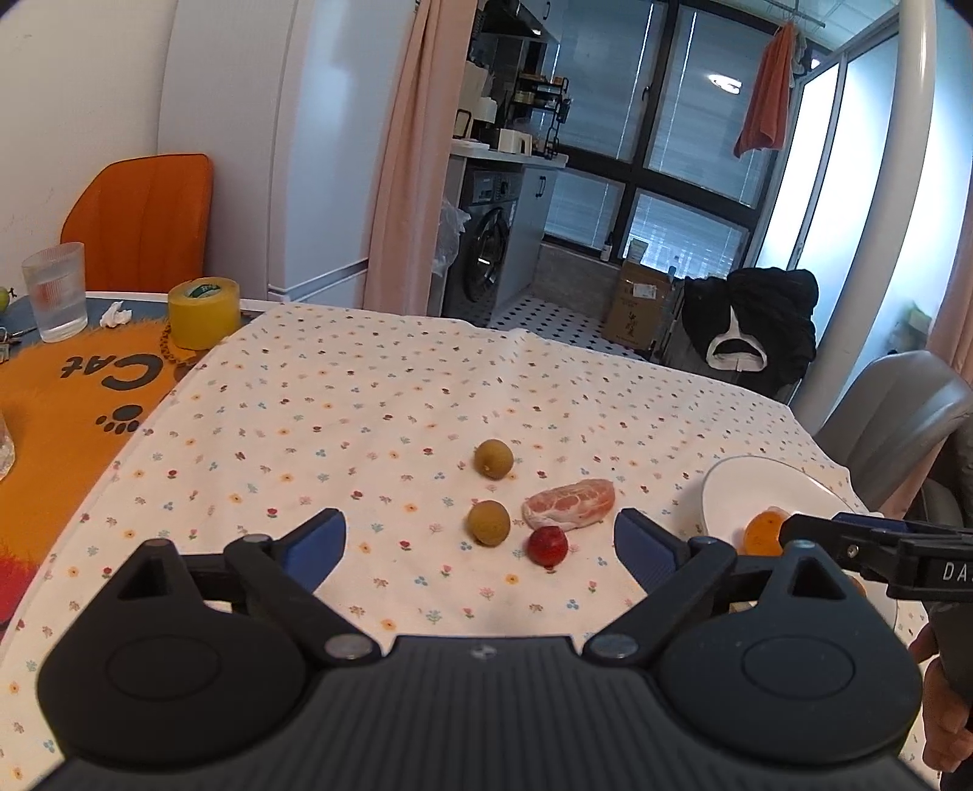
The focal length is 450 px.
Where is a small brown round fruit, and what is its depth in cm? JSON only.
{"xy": [491, 460], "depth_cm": 31.1}
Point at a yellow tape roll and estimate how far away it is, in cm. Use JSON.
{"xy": [204, 306], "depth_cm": 36.8}
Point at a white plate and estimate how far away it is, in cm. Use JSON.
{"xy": [741, 487], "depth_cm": 32.2}
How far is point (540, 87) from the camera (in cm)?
222.5
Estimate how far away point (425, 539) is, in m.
0.262
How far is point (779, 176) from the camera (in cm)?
186.9
